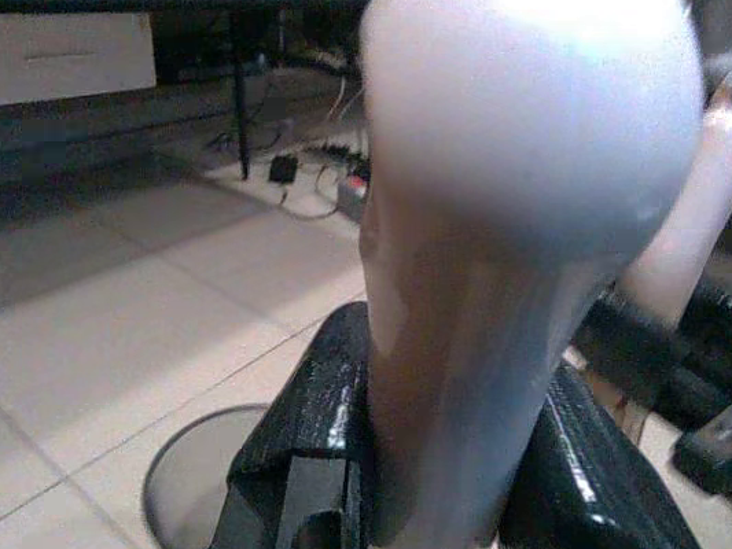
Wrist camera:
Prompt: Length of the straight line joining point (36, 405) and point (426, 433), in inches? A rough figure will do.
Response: 42 in.

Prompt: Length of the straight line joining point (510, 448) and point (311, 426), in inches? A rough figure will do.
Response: 1 in.

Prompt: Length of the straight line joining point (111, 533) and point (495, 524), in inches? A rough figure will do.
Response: 34 in.

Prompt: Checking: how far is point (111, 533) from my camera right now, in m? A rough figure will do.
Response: 0.77 m.

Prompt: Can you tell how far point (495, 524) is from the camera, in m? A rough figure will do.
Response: 0.07 m.

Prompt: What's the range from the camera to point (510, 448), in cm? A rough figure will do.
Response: 6 cm.

